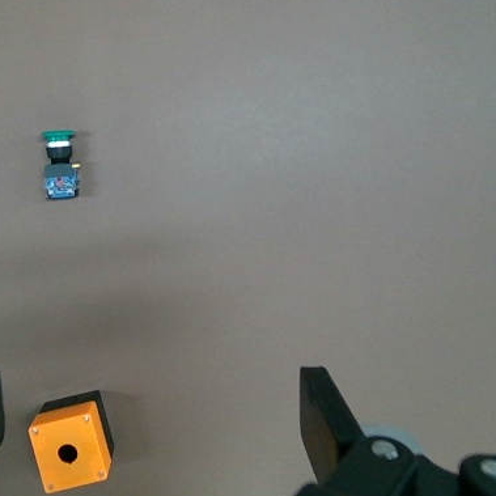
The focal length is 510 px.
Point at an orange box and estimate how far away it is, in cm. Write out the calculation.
Pixel: (70, 433)
Edge pixels: (35, 452), (109, 432)
Size in the image = √((109 − 35)² + (452 − 432)²) = 77 px
Physical size ≈ 8.5 cm
Depth = focal length × physical size / size in the image = 510 × 8.5 / 77 = 56.3 cm
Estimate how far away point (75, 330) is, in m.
0.62
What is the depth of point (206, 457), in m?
0.62
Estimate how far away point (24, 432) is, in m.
0.62
